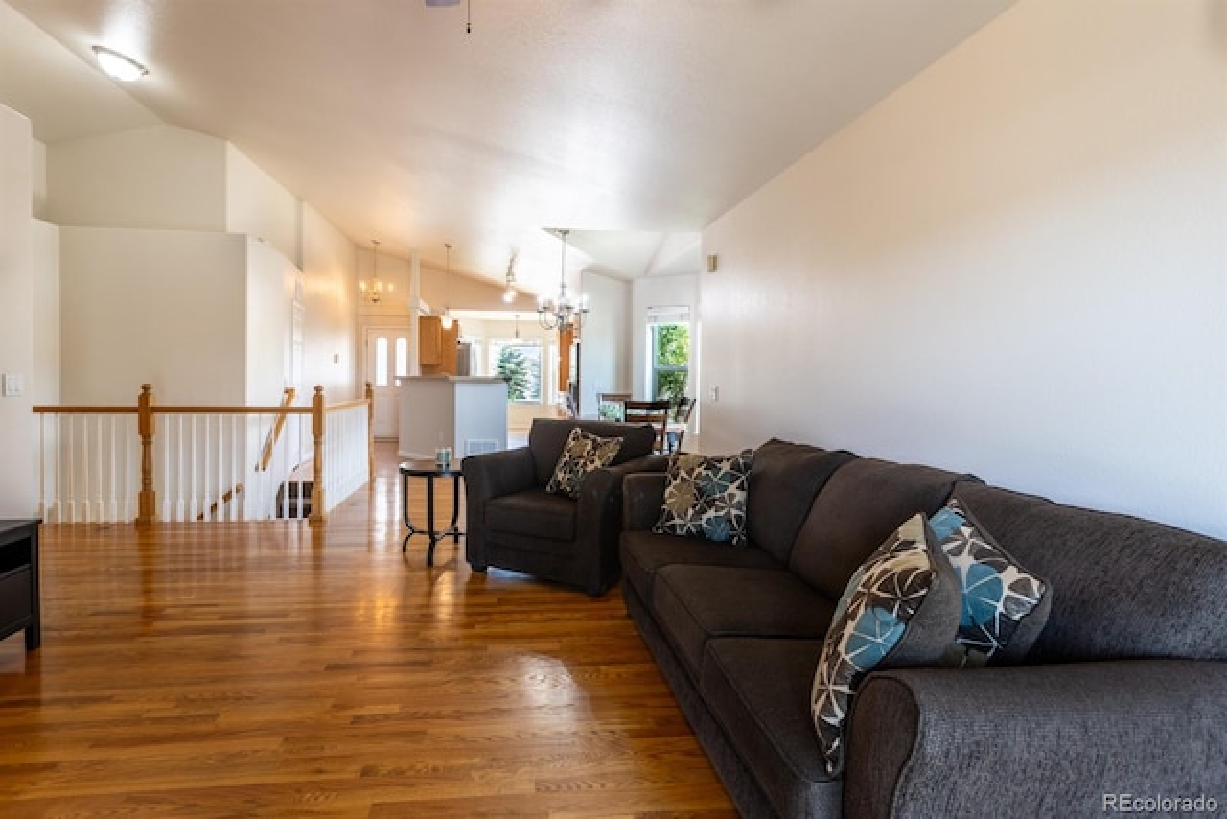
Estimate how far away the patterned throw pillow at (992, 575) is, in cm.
132.7
